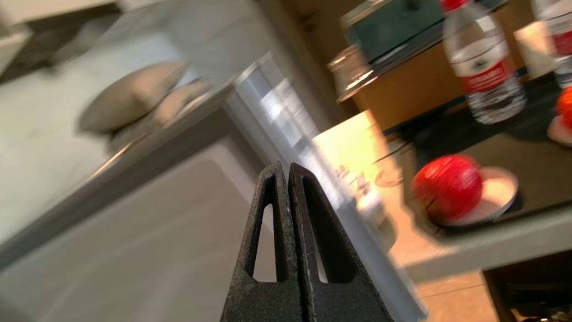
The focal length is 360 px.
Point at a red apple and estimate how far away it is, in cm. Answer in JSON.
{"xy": [446, 184], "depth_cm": 43.5}
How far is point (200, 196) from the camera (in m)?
0.332
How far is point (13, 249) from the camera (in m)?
0.486
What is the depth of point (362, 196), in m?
0.551
